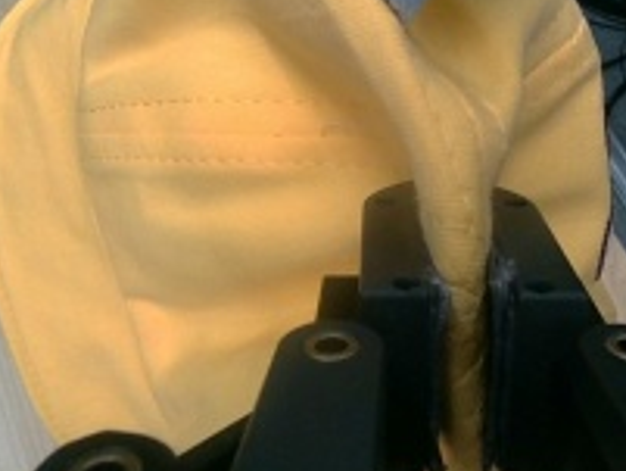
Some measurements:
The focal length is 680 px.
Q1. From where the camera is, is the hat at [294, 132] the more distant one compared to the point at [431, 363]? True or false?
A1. true

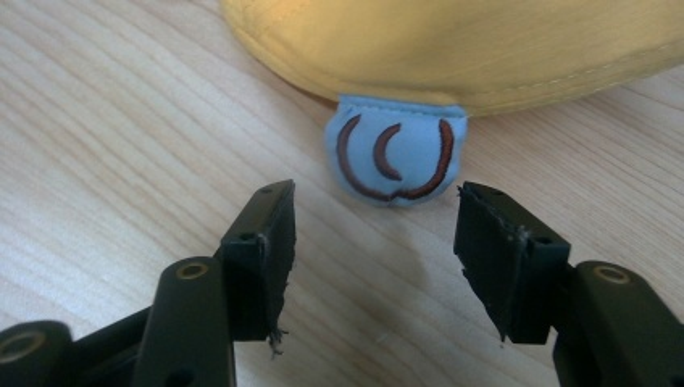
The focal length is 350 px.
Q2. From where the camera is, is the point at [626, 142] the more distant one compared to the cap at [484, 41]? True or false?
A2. true

